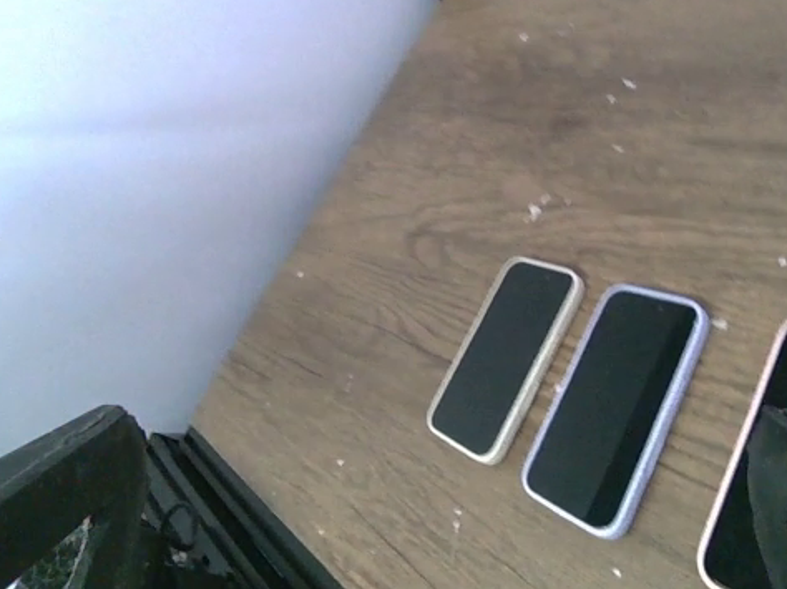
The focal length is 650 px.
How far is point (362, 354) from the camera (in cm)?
60.4
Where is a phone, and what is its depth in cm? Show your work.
Position in the image: (590, 467)
Endpoints: (567, 518), (663, 292)
Size in the image = sqrt((663 - 567)^2 + (518 - 292)^2) = 246 px
Real size: about 15.2 cm
Distance = focal length * real size / size in the image = 650 * 15.2 / 246 = 40.2 cm
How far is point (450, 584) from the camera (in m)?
0.421
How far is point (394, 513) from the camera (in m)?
0.482
